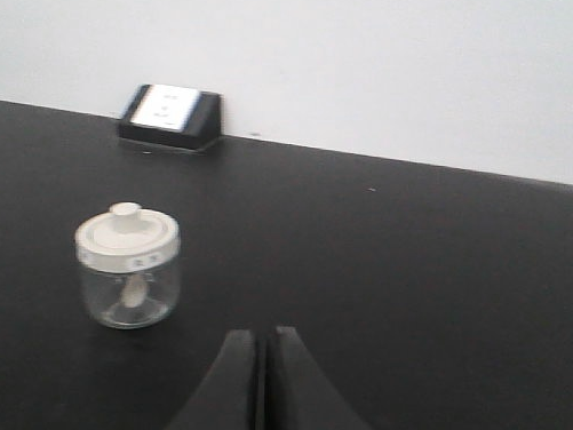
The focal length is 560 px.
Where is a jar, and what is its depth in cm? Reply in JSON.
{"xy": [128, 245], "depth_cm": 43.8}
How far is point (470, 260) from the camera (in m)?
0.585
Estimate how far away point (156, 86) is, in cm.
92.3
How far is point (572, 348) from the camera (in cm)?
46.3
